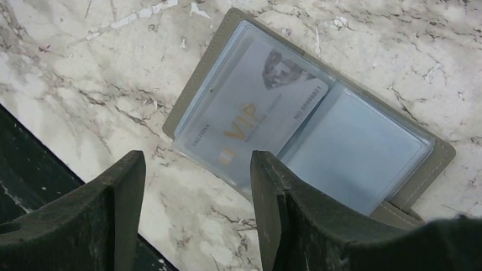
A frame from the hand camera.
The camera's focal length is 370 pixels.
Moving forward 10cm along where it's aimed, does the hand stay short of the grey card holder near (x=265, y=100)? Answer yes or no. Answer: no
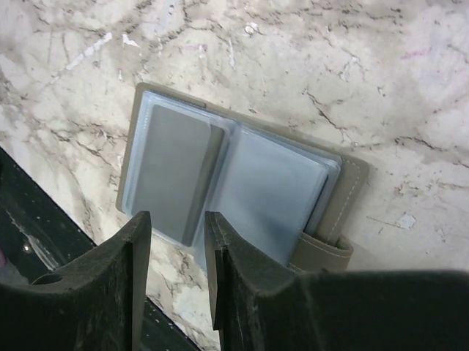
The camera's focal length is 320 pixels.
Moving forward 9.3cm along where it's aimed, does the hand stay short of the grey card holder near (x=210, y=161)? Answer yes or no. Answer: no
